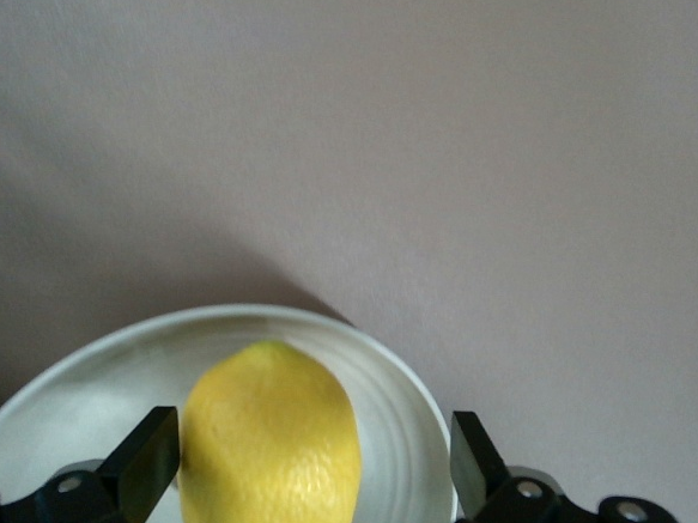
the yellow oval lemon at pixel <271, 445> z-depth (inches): 5.3
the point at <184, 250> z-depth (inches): 6.9
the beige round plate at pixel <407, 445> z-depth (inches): 8.1
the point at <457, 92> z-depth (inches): 7.9
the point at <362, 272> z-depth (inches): 7.9
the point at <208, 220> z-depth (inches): 7.0
